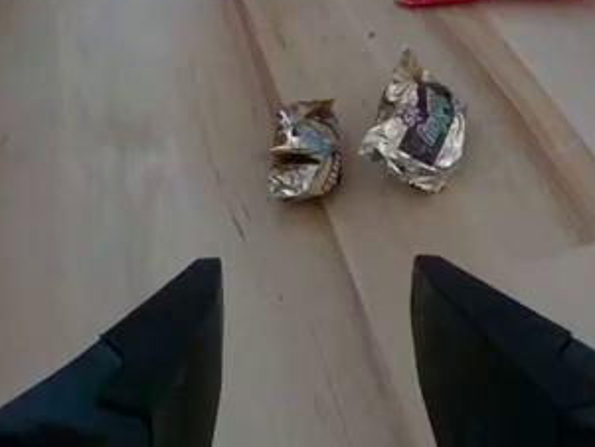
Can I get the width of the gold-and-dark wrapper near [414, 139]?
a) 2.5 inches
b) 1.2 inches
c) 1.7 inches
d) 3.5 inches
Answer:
b
